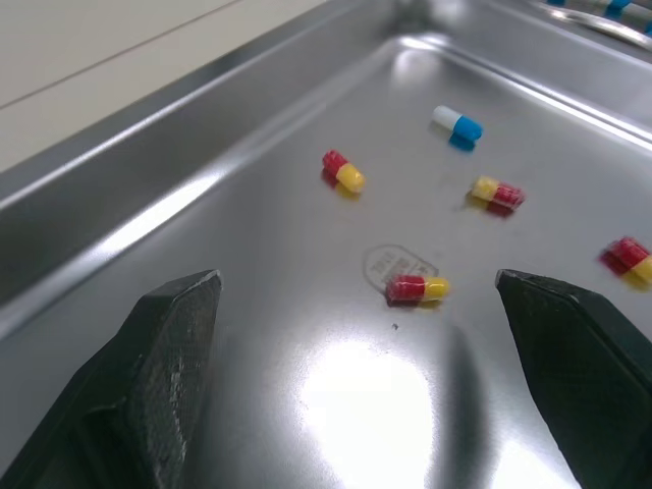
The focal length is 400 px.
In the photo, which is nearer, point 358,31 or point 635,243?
point 635,243

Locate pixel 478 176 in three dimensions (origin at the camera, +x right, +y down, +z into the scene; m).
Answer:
(0.057, -0.026, 0.154)

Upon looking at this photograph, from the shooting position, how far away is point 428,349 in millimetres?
110

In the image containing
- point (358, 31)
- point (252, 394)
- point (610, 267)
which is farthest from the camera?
point (358, 31)

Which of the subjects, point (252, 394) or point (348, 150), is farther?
point (348, 150)

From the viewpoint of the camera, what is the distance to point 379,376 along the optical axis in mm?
105

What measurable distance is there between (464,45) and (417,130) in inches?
2.82

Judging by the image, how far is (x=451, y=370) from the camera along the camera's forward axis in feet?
0.352

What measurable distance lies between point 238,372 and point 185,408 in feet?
0.094

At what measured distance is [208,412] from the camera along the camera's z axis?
3.80 inches

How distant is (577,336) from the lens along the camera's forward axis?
71 millimetres

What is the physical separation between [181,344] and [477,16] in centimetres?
20.6

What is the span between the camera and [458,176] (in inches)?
6.03

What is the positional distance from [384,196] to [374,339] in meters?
0.055

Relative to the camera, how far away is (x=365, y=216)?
0.137 m

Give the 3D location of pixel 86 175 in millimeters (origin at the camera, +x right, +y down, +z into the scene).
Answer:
(-66, -18, 107)

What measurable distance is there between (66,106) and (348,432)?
0.156m

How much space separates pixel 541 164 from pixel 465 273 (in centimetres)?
6.9

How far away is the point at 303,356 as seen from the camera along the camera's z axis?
4.17 inches

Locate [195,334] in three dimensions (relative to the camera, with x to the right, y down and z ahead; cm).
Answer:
(-2.8, 1.9, 8.3)

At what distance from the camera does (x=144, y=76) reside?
169mm

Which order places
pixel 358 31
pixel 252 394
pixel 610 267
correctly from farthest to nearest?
1. pixel 358 31
2. pixel 610 267
3. pixel 252 394
